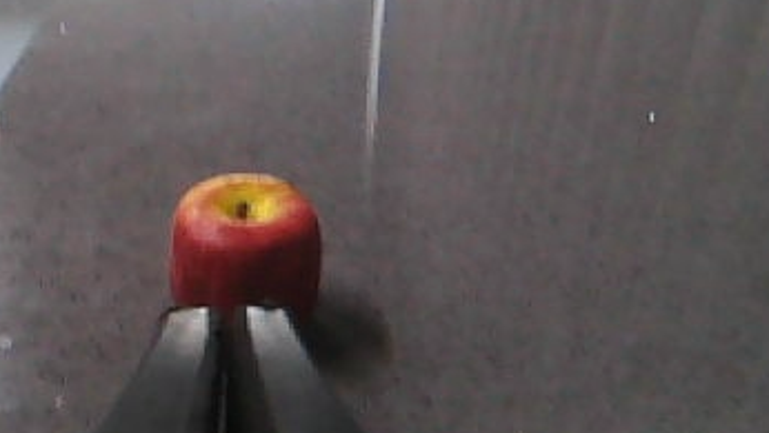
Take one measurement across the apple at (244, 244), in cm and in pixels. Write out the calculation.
Actual size ≈ 6.4 cm
Opposite edges: (170, 244), (321, 244)
Size in pixels = 321 − 170 = 151 px
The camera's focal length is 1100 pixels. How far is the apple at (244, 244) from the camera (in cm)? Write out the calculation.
Distance from the camera = focal length × actual size / size in pixels = 1100 × 6.4 / 151 = 46.6 cm
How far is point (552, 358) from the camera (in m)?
0.470
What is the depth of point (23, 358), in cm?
46.1
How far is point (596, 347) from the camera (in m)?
0.480
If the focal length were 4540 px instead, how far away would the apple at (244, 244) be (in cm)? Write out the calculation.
Distance from the camera = focal length × actual size / size in pixels = 4540 × 6.4 / 151 = 192.4 cm
